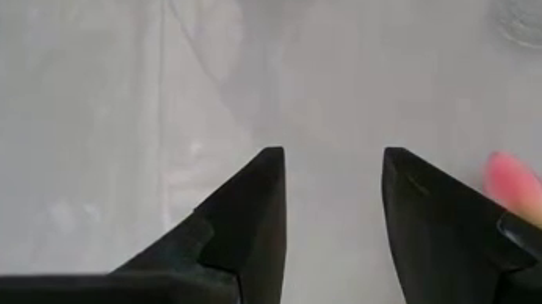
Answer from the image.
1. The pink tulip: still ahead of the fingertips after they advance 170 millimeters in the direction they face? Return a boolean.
False
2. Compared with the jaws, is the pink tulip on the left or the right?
Hmm, right.
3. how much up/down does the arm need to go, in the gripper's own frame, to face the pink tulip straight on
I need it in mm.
A correction of 82 millimeters down.
